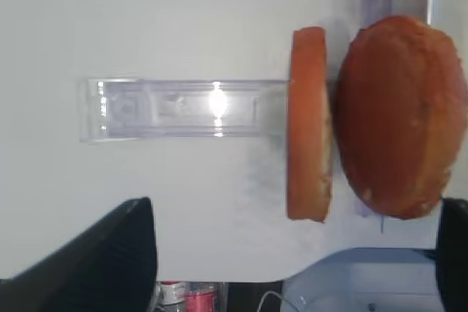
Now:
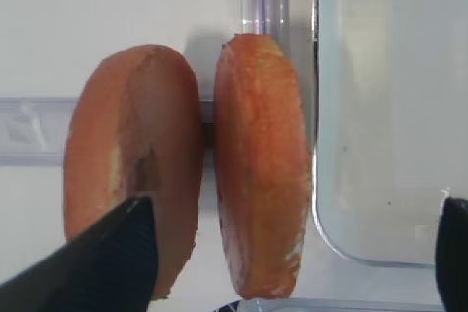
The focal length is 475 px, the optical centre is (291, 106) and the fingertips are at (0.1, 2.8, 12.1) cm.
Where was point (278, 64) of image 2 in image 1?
[437, 33]
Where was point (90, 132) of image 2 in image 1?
[307, 80]
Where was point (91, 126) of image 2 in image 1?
[307, 76]
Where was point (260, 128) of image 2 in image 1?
[434, 74]
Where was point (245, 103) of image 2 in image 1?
[416, 59]
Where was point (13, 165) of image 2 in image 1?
[158, 137]
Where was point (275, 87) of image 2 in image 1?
[440, 47]
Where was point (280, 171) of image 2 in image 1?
[450, 103]
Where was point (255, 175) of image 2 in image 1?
[432, 106]
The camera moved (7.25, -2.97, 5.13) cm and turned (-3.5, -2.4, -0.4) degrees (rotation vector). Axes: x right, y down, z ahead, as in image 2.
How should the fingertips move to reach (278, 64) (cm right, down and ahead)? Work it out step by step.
Match in image 1: (437, 33)
Lens distortion: small
Corrected for the turn = (437, 33) rotated by (3.5, 2.4, 0.4) degrees = (462, 3)
Parallax in x = 462 - 278 = 184 px
Pixels from centre = 462 - 291 = 171 px
Depth = (focal length * move right - pixels from centre * move ahead) / parallax = (475 * 7.25 - 171 * 5.13) / 184 = (3443.75 - 877.23) / 184 = 2566.52 / 184 = 13.9 cm
Right of the camera = (x - centre x) * depth / focal length = (278 - 291) * 13.9 / 475 = -0.4 cm
Down from the camera = (y - centre y) * depth / focal length = (64 - 106) * 13.9 / 475 = -1.2 cm
From the fingertips = (right, down, depth) - fingertips = (-0.4, -1.2, 13.9) - (0.1, 2.8, 12.1) = (-0.5, -4.0, 1.8) cm
Between the fingers? no
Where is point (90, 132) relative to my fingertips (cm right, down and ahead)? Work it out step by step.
Match in image 1: (307, 80)
Lens distortion: small
Corrected for the turn = (307, 80) rotated by (3.5, 2.4, 0.4) degrees = (327, 51)
Parallax in x = 327 - 90 = 237 px
Pixels from centre = 327 - 291 = 36 px
Depth = (focal length * move right - pixels from centre * move ahead) / parallax = (475 * 7.25 - 36 * 5.13) / 237 = (3443.75 - 184.68) / 237 = 3259.07 / 237 = 13.8 cm
Right of the camera = (x - centre x) * depth / focal length = (90 - 291) * 13.8 / 475 = -5.8 cm
Down from the camera = (y - centre y) * depth / focal length = (132 - 106) * 13.8 / 475 = 0.8 cm
From the fingertips = (right, down, depth) - fingertips = (-5.8, 0.8, 13.8) - (0.1, 2.8, 12.1) = (-5.9, -2.0, 1.7) cm
Between the fingers? no
